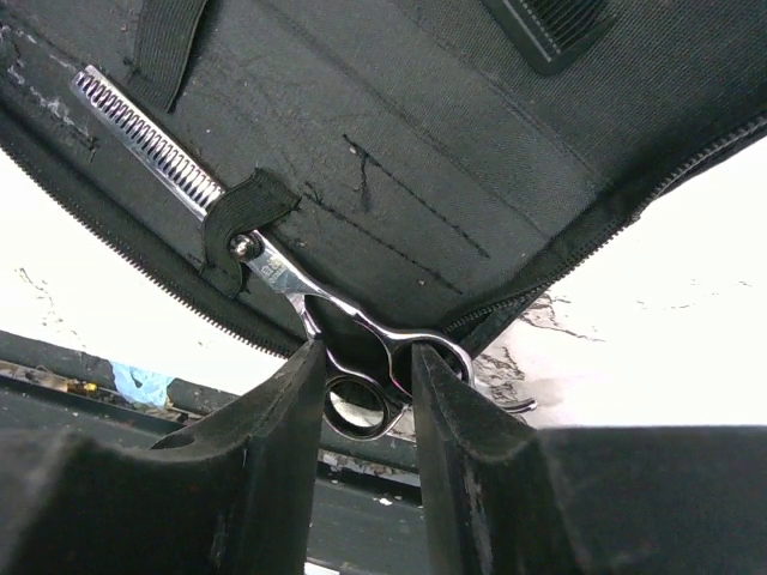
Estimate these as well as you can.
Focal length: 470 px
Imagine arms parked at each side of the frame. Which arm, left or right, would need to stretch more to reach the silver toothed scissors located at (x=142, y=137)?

Right

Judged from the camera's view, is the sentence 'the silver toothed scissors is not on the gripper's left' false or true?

False

